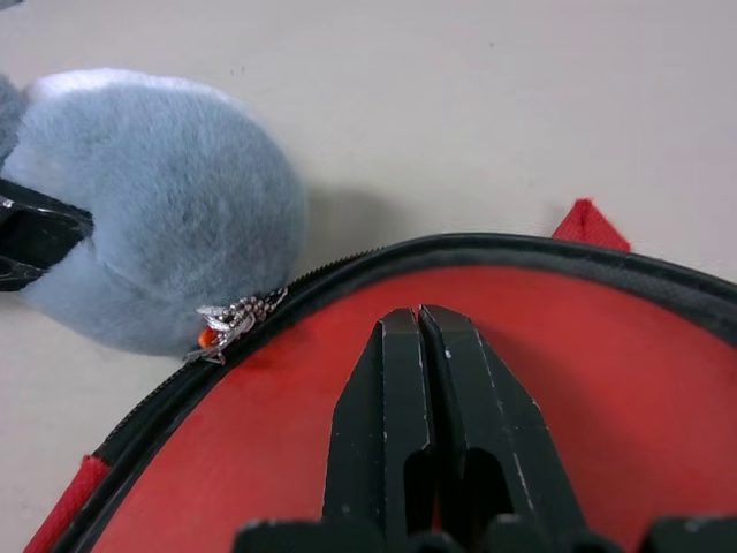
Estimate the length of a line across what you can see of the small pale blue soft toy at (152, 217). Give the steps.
Physical size: about 6.9 cm
Endpoints: (152, 76), (152, 353)
Apparent size = 353 - 76 = 277 px
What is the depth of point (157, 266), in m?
0.10
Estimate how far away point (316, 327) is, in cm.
11.2
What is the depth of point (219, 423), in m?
0.10
